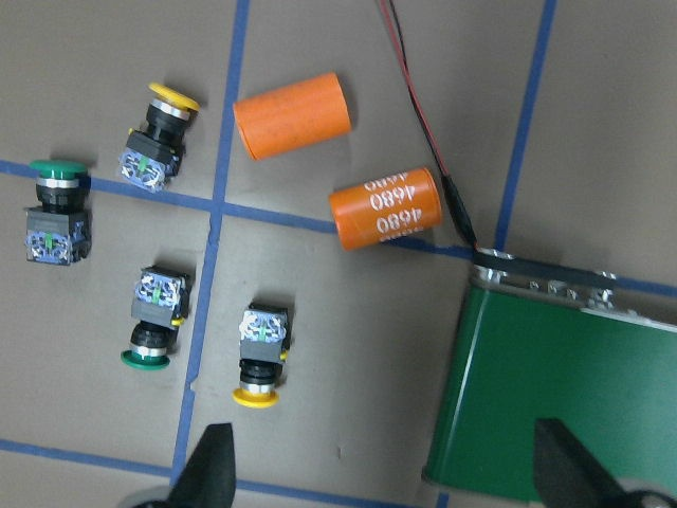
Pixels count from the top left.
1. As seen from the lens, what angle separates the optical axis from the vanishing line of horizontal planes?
82 deg
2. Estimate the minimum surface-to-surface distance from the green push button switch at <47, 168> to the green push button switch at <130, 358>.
14.2 cm
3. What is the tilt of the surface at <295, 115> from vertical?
90 deg
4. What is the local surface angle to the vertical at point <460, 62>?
90 deg
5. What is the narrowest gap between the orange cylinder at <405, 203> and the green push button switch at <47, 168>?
19.3 cm
